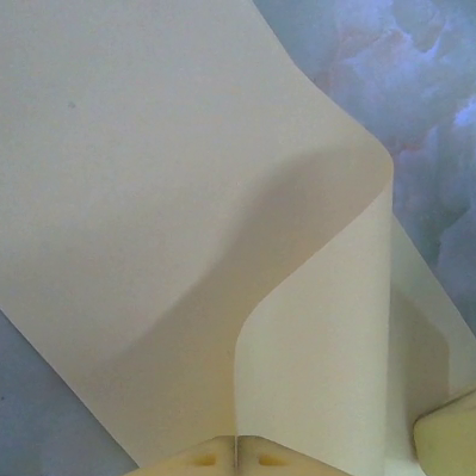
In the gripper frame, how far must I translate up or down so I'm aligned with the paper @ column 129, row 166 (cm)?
Up by 4.4 cm.
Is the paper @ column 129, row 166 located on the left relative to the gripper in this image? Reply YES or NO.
YES.
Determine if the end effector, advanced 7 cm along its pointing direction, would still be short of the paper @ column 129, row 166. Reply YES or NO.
NO.
